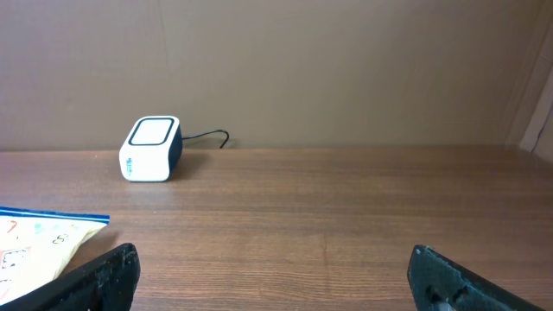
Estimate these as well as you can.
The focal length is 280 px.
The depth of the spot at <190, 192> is 47.2 cm.
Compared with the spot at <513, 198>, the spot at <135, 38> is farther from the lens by 11.7 cm.
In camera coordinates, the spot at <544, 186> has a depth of 46.8 cm.
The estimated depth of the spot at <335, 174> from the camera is 51.4 cm.
